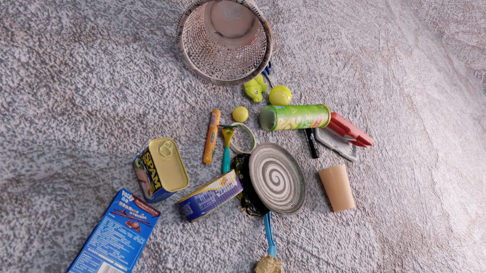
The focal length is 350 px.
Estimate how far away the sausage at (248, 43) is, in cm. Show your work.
Endpoints: (237, 48), (255, 37)
Actual size ≈ 6.3 cm
Size in the image = √((255 - 237)² + (48 - 37)²) = 21 px
Distance = focal length · actual size / size in the image = 350 · 6.3 / 21 = 105.0 cm
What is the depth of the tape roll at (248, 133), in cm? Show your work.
Endpoints: (238, 122), (238, 154)
Actual size ≈ 7.9 cm
Size in the image = 154 - 122 = 32 px
Distance = focal length · actual size / size in the image = 350 · 7.9 / 32 = 86.4 cm
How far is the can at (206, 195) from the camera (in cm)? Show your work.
Endpoints: (182, 213), (238, 177)
Actual size ≈ 13.3 cm
Size in the image = √((238 - 182)² + (213 - 177)²) = 67 px
Distance = focal length · actual size / size in the image = 350 · 13.3 / 67 = 69.5 cm
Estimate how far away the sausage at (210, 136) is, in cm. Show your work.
Endpoints: (217, 109), (206, 164)
Actual size ≈ 13.2 cm
Size in the image = √((217 - 206)² + (164 - 109)²) = 56 px
Distance = focal length · actual size / size in the image = 350 · 13.2 / 56 = 82.5 cm
